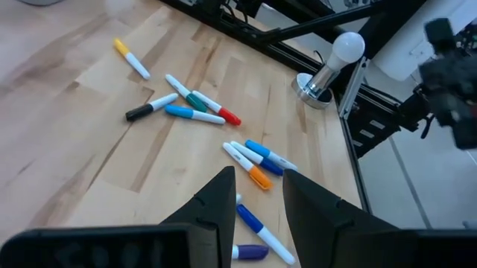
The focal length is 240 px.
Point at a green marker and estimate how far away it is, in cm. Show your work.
Pixel: (192, 100)
Opposite edges: (167, 74), (205, 112)
Size in the image = √((205 - 167)² + (112 - 74)²) = 54 px
True size ≈ 8.5 cm
Distance from the camera = focal length × true size / size in the image = 240 × 8.5 / 54 = 37.8 cm
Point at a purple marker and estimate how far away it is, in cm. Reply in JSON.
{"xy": [254, 252], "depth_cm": 25.1}
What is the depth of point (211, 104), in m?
0.370
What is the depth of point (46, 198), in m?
0.208
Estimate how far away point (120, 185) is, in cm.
24.3
